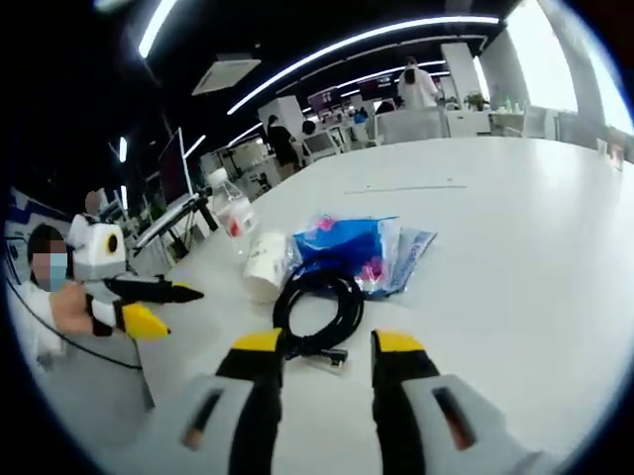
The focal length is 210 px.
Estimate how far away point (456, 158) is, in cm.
48.4
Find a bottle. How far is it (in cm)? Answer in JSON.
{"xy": [232, 207], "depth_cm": 30.4}
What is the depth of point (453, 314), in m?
0.157
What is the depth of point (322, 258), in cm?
25.4
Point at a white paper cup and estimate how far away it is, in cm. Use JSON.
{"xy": [267, 262], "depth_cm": 24.9}
